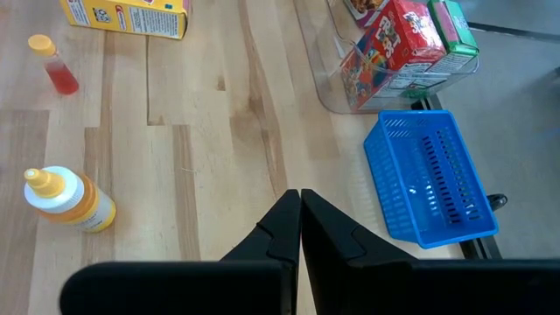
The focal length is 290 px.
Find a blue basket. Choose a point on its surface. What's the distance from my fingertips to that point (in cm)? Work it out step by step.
Where the fingertips would meet: at (306, 206), depth ≈ 10.9 cm
Blue basket: at (438, 214), depth ≈ 36.2 cm
Ahead = object depth - fingertip depth = 36.2 - 10.9 = 25.3 cm
Right of the fingertips ≈ 19.4 cm
Down from the fingertips ≈ 5.5 cm
Total distance = √(ahead² + right² + down²) = √(25.3² + 19.4² + 5.5²) = 32.4 cm
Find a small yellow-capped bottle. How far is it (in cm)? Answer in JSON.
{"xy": [68, 200], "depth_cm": 17.7}
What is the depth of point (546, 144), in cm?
162.6
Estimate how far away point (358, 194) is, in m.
0.344
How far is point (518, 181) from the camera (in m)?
1.446
